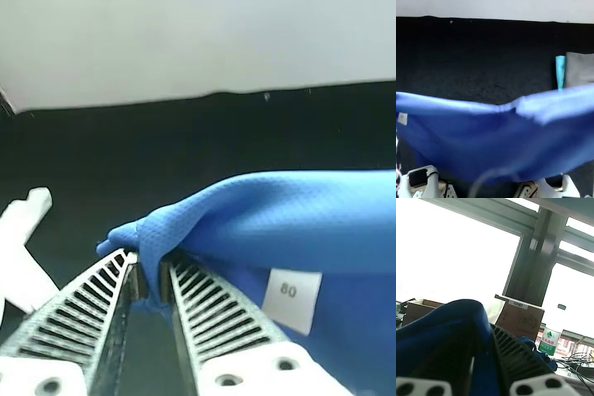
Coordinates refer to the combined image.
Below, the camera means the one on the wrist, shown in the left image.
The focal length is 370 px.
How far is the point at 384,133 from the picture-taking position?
56.1cm

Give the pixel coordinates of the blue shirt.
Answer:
(317, 222)

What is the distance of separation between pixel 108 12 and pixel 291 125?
0.338m

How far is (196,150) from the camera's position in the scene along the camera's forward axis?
613 mm

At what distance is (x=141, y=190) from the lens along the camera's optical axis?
0.571 meters

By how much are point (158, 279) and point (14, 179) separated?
2.010ft

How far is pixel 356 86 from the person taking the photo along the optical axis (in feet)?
2.122

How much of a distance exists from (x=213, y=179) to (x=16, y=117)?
50.4 cm

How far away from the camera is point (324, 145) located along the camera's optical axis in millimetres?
568

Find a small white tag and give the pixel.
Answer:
(291, 293)

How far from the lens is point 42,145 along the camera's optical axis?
708 mm

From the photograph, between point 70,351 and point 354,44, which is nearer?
point 70,351

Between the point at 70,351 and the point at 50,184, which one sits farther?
the point at 50,184

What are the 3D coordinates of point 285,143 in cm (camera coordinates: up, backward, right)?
(8.3, -58.5, 13.5)

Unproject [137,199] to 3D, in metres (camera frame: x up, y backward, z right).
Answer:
(-0.002, -0.561, -0.091)

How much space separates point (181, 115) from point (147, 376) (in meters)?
0.448

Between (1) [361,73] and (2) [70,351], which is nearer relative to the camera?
(2) [70,351]

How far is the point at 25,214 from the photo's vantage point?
1.873 feet

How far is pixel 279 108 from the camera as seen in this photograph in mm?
646
